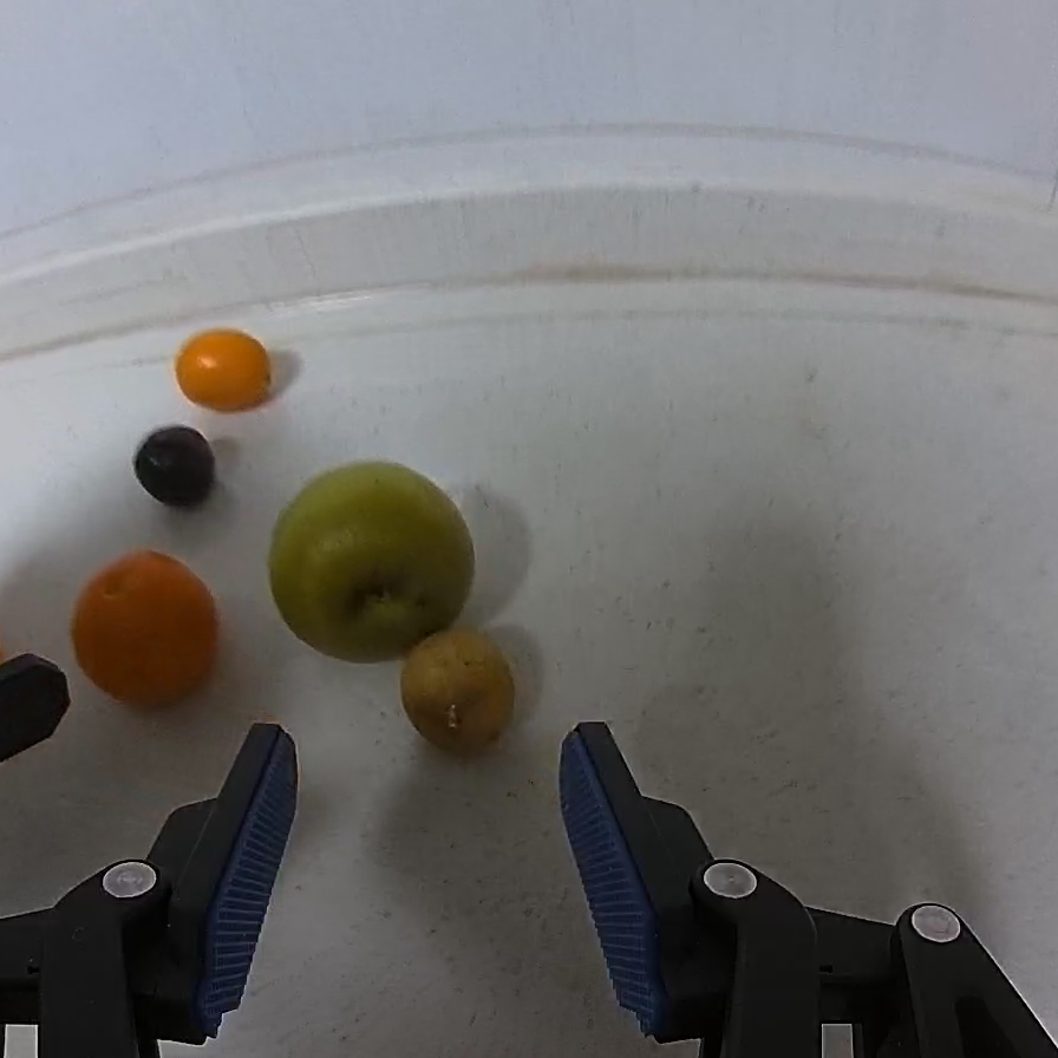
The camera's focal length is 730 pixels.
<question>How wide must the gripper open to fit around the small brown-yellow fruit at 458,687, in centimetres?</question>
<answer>I'd put it at 2.5cm.</answer>
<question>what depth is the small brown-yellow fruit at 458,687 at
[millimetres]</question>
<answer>It's about 153mm away.</answer>
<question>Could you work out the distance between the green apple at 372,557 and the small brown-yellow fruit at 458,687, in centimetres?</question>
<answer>Somewhere around 3.3cm.</answer>
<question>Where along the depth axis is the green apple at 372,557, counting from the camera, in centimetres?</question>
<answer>Roughly 15.6cm from the viewpoint.</answer>
